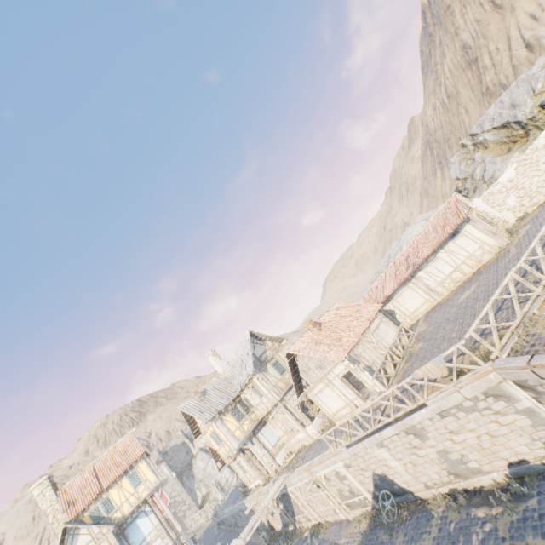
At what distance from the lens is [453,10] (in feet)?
163

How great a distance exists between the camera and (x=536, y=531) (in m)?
7.80

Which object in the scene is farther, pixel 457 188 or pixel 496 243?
pixel 457 188

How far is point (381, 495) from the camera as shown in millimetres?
13781

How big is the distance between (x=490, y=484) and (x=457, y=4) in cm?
7159

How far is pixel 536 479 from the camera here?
8867 mm

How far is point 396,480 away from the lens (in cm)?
1302

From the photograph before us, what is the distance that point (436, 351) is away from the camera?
1410cm

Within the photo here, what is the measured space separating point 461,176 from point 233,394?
2994 centimetres

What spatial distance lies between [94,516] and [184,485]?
4001 cm

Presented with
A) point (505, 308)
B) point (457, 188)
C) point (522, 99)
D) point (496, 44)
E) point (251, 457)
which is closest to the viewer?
point (505, 308)

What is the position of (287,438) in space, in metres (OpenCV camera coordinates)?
(1.33, 14.82, 24.25)

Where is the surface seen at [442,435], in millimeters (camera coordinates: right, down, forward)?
(6678, 6410, 10711)

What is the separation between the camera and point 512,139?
827 inches

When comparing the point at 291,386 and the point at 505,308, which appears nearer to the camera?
the point at 505,308

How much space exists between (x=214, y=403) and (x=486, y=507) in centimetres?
2009

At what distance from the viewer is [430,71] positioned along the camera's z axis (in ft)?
225

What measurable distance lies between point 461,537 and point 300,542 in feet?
46.6

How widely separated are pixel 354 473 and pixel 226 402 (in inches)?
511

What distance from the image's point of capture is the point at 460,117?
160 ft

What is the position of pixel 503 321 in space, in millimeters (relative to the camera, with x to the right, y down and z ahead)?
(9001, 1906, 10609)

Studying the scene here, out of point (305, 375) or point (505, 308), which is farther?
point (305, 375)

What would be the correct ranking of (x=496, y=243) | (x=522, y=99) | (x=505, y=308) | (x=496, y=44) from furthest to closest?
(x=496, y=44)
(x=522, y=99)
(x=496, y=243)
(x=505, y=308)
